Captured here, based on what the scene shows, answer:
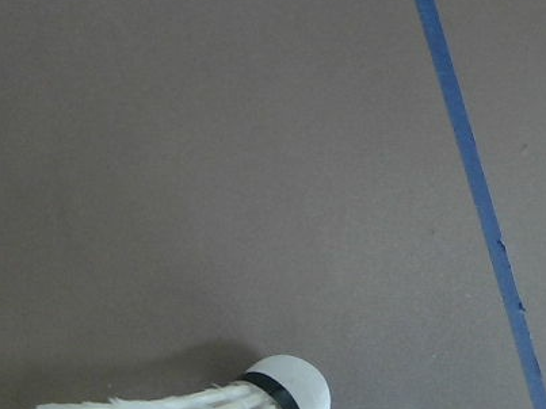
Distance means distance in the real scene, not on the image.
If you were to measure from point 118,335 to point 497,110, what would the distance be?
7.04 inches

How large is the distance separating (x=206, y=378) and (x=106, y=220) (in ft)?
0.193

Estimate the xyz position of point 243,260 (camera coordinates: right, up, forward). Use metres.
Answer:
(-0.009, -0.018, 0.199)

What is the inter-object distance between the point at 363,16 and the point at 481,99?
0.222ft

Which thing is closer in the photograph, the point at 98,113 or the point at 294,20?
the point at 98,113

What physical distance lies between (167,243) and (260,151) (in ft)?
0.140

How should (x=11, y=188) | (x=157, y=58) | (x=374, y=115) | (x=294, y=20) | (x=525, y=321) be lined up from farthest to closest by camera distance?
1. (x=525, y=321)
2. (x=374, y=115)
3. (x=294, y=20)
4. (x=157, y=58)
5. (x=11, y=188)

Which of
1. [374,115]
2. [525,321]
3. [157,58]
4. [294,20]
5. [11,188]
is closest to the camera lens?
[11,188]

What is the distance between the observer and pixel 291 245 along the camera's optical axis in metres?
0.210

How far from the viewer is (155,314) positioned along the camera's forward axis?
0.183 metres

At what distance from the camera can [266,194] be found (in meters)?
0.203

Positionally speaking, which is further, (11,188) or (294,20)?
(294,20)

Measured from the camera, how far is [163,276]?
184 mm

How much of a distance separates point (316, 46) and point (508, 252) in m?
0.128

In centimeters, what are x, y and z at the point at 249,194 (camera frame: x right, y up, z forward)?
(-0.7, 0.3, 20.0)

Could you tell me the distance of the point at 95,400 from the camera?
0.174 meters

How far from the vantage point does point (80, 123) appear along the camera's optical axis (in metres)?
0.169

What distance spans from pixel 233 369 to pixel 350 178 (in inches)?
2.99

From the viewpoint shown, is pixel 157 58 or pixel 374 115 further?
pixel 374 115

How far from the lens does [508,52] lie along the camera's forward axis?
0.269 m

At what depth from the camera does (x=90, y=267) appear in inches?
6.75

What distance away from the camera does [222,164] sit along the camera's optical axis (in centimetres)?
19.4

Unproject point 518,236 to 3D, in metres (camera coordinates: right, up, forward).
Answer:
(0.104, -0.014, 0.277)
